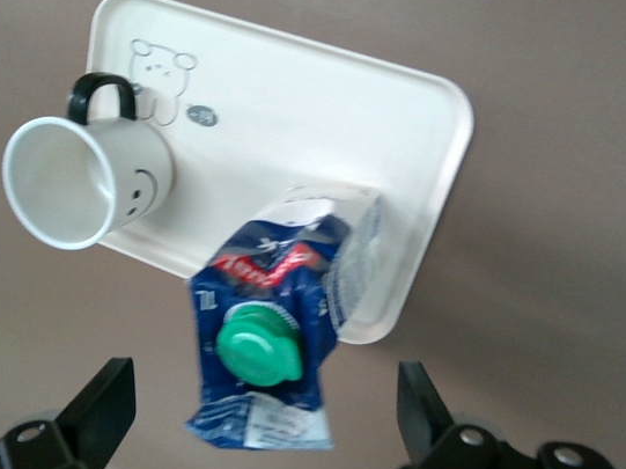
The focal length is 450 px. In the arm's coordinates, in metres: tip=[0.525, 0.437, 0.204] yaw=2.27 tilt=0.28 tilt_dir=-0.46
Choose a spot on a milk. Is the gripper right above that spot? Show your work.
Milk: pixel (264, 322)
Where the gripper would land: (277, 360)
Gap right in the image: about -0.006 m
Gap up in the image: about 0.014 m
Image right, in the arm's axes = (cos(yaw), sin(yaw)) = (cos(2.27), sin(2.27)) = (-0.644, 0.765)
Image up, in the arm's axes = (-sin(yaw), cos(yaw)) = (-0.765, -0.644)
Move = gap right * image right + gap up * image up = -0.006 * (-0.644, 0.765) + 0.014 * (-0.765, -0.644) = (-0.007, -0.014) m
New position = tip + move = (0.525, 0.437) + (-0.007, -0.014) = (0.518, 0.423) m
Distance to move = sqrt((-0.007)^2 + (-0.014)^2) = 0.016 m
Lined up (within 0.02 m)? 0.016 < 0.02, so yes
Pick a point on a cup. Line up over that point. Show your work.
Cup: pixel (90, 178)
Where the gripper would land: (277, 360)
Gap right in the image: about -0.218 m
Gap up in the image: about 0.036 m
Image right, in the arm's axes = (cos(yaw), sin(yaw)) = (cos(2.27), sin(2.27)) = (-0.644, 0.765)
Image up, in the arm's axes = (-sin(yaw), cos(yaw)) = (-0.765, -0.644)
Move = gap right * image right + gap up * image up = -0.218 * (-0.644, 0.765) + 0.036 * (-0.765, -0.644) = (0.113, -0.190) m
New position = tip + move = (0.525, 0.437) + (0.113, -0.190) = (0.638, 0.247) m
Distance to move = sqrt(0.113^2 + (-0.190)^2) = 0.221 m
Lined up before the move (within 0.02 m)? 0.221 >= 0.02, so no
